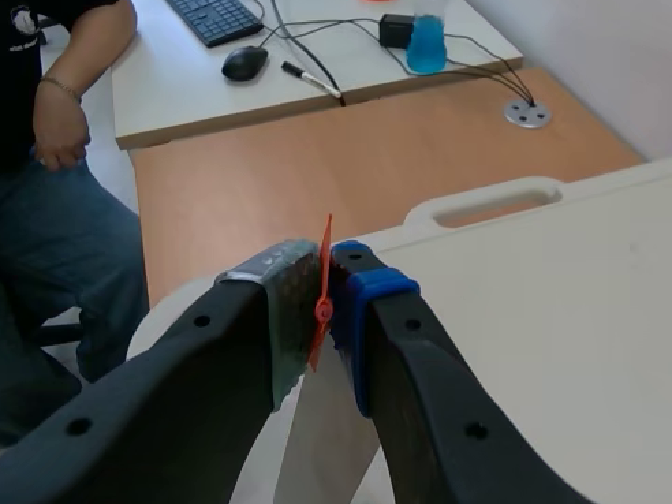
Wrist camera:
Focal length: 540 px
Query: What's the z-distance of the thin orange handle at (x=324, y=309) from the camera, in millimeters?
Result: 121 millimeters
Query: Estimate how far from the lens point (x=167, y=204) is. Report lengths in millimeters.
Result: 730 millimeters
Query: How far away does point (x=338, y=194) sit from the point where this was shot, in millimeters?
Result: 720 millimeters
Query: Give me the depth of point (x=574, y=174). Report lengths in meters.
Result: 0.720 meters
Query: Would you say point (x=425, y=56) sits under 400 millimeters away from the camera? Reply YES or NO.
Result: NO
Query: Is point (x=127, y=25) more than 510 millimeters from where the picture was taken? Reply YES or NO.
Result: YES
